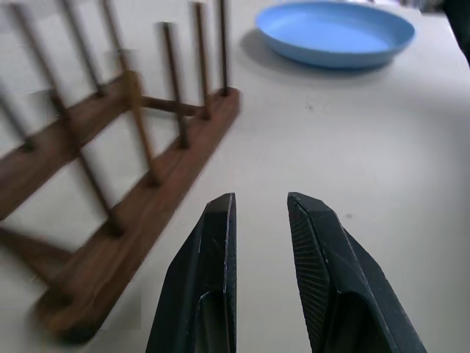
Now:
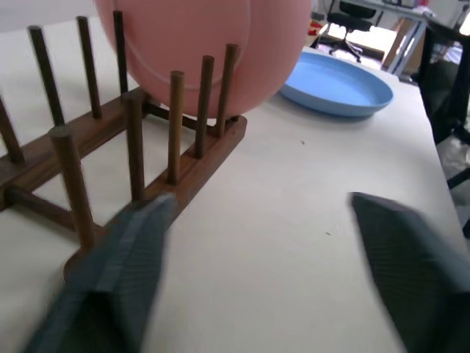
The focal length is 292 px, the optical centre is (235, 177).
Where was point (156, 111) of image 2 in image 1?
[138, 100]
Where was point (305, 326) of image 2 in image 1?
hidden
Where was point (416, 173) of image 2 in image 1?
[452, 123]
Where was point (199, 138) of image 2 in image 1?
[182, 126]
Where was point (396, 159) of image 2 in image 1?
[425, 109]
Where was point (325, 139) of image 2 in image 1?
[337, 99]
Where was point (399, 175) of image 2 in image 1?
[431, 128]
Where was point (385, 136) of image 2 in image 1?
[409, 83]
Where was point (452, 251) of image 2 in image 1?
on the gripper
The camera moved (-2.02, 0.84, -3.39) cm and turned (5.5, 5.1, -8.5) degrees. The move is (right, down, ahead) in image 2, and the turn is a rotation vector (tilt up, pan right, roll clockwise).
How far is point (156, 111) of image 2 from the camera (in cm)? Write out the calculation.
Same point in image 1: (138, 100)
Lens distortion: small
With the camera's turn undone = (138, 100) rotated by (-5.5, -5.1, 8.5) degrees = (122, 112)
Shift in x = 122 - 156 = -34 px
Pixels from centre = 122 - 235 = -113 px
Depth = (focal length * move right - pixels from centre * move ahead) / shift = (292 * (-2.02) - (-113) * (-3.39)) / (-34) = (-589.84 - 383.07) / (-34) = -972.91 / (-34) = 28.6 cm
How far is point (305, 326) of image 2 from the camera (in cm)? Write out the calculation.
Same point in image 1: hidden, so can't triangulate
Depth: about 15.6 cm
